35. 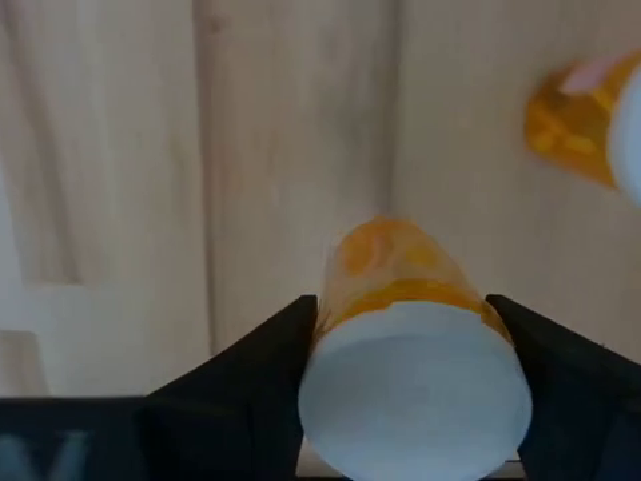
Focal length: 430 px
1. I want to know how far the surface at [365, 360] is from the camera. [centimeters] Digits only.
7.7
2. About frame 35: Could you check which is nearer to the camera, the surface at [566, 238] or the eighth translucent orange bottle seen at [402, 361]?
eighth translucent orange bottle seen at [402, 361]
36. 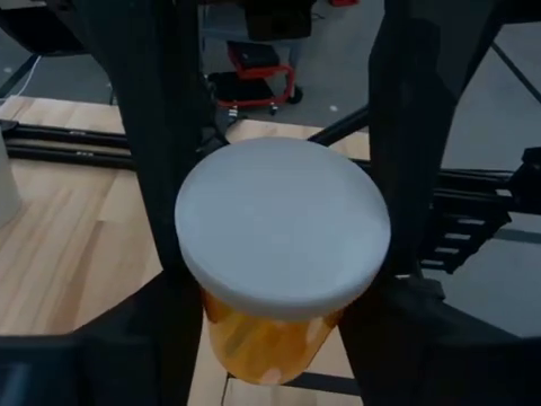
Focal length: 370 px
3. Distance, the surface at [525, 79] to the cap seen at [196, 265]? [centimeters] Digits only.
351.3
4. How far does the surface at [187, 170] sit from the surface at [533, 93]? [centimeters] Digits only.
327.3
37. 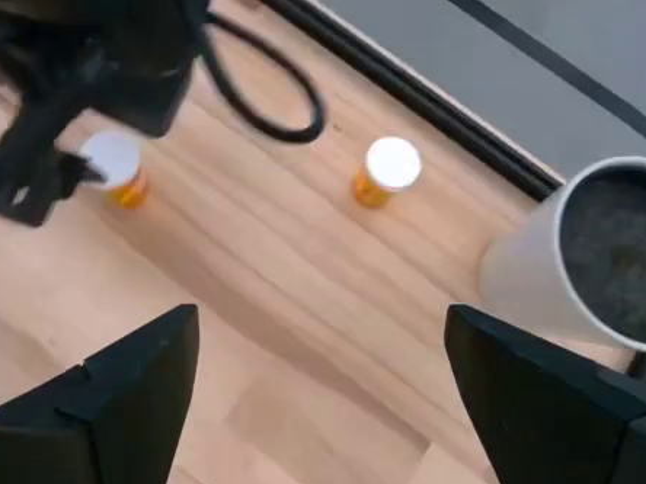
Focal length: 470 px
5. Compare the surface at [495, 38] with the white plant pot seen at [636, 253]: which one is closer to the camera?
white plant pot seen at [636, 253]
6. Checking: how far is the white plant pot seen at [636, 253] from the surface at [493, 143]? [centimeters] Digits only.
17.5
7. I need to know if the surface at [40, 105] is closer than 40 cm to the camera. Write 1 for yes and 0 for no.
1
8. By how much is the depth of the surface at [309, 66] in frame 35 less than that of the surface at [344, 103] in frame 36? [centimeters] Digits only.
222.3
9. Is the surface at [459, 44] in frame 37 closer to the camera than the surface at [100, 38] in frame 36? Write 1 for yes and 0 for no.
0
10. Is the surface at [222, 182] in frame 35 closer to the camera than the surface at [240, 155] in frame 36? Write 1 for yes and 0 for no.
0
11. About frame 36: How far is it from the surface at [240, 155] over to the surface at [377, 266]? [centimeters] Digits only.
4.0
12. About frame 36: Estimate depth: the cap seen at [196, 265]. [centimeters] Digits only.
7.0
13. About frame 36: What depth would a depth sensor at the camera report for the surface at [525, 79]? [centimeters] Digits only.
287.5
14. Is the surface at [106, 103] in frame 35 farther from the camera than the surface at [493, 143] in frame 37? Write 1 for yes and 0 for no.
0
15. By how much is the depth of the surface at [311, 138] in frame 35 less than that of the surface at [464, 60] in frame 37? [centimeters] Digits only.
133.1
